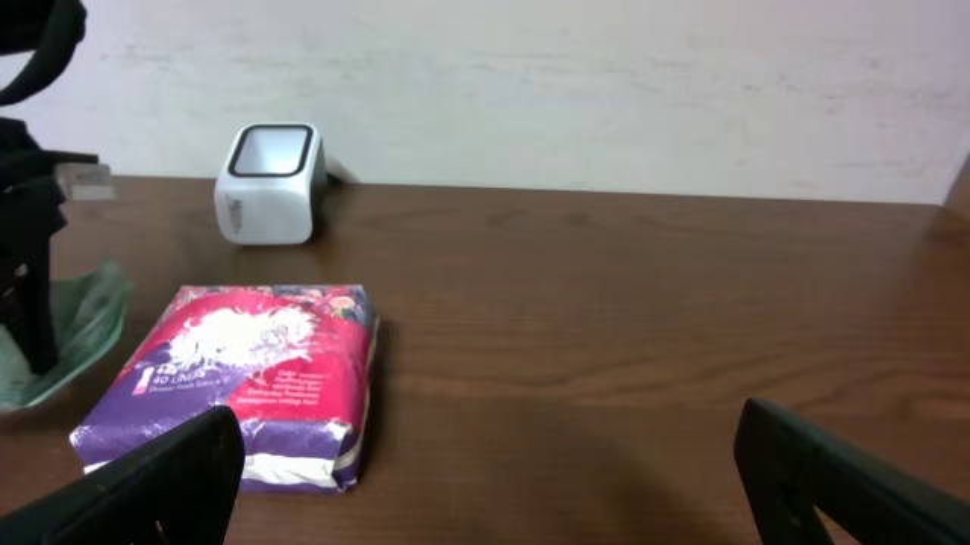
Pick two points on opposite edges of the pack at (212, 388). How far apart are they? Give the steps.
Actual size ≈ 12.9 cm
Edges: (108, 388), (369, 388)
Apparent size = 369 - 108 = 261 px
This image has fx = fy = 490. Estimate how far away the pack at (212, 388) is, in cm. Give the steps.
Depth = focal length * actual size / apparent size = 490 * 12.9 / 261 = 24.2 cm
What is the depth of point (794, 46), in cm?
51.1
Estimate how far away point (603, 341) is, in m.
0.369
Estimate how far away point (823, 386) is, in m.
0.334
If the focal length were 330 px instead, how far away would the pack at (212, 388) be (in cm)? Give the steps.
Depth = focal length * actual size / apparent size = 330 * 12.9 / 261 = 16.3 cm
